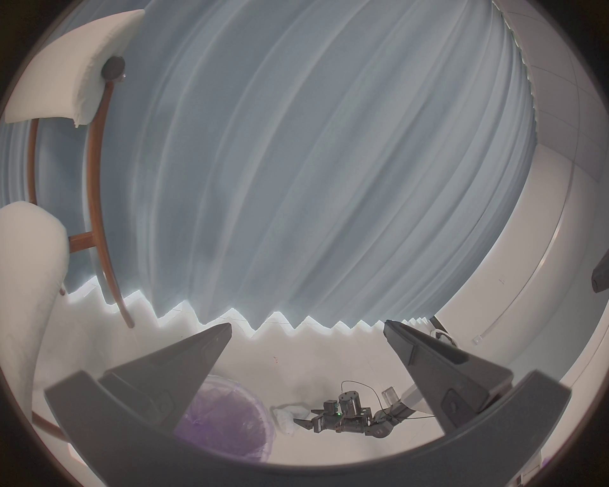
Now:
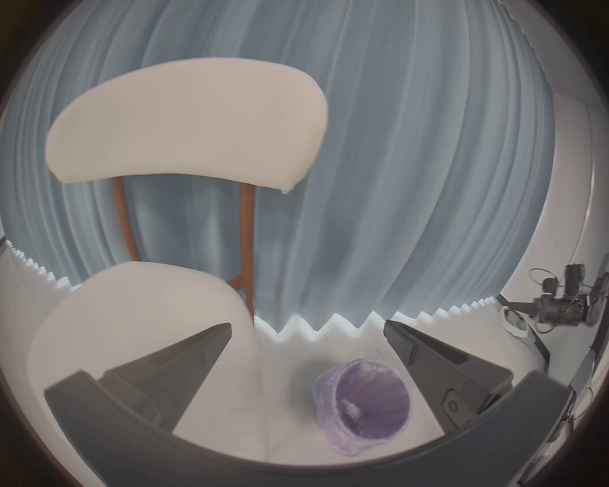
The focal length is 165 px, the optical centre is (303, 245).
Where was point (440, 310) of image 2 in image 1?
[362, 323]
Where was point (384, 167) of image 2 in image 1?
[270, 124]
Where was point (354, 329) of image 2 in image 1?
[250, 330]
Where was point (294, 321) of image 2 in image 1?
[182, 308]
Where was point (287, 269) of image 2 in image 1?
[152, 240]
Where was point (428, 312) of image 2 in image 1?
[347, 323]
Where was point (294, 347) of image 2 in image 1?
[176, 337]
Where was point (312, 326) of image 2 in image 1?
[198, 317]
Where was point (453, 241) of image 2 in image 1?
[381, 249]
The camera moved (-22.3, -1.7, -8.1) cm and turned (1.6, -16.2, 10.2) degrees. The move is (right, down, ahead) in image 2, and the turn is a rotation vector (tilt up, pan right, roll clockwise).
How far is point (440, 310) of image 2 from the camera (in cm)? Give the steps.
In image 1: (362, 323)
Lens distortion: too large to triangulate
Depth by eye ≈ 97.2 cm
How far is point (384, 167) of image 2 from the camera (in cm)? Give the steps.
In image 1: (270, 124)
Lens distortion: too large to triangulate
Depth by eye ≈ 35.8 cm
